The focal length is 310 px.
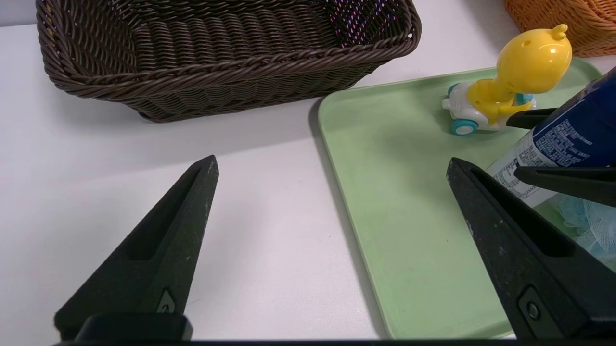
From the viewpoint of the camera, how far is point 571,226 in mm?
306

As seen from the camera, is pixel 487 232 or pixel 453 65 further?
pixel 453 65

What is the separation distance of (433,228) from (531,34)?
18.7 centimetres

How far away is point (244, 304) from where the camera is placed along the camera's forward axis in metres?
0.260

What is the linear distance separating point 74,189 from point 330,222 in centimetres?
24.1

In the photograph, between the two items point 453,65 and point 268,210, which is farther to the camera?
point 453,65

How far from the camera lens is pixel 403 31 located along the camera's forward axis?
0.269 m

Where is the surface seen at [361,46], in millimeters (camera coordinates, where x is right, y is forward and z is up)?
(45, 258, 107)

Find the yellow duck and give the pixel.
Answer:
[510, 81]

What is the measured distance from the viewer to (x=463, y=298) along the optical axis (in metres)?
0.276

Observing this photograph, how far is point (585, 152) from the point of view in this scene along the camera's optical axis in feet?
0.650

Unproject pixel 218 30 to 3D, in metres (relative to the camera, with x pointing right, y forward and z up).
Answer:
(-0.105, 0.366, 0.171)

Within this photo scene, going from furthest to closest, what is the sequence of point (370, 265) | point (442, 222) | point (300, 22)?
1. point (300, 22)
2. point (442, 222)
3. point (370, 265)

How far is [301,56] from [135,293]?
0.726 feet

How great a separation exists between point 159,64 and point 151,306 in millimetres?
336

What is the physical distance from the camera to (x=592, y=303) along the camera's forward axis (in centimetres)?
6.2

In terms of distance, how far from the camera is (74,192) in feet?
0.930

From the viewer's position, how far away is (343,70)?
28.0 centimetres
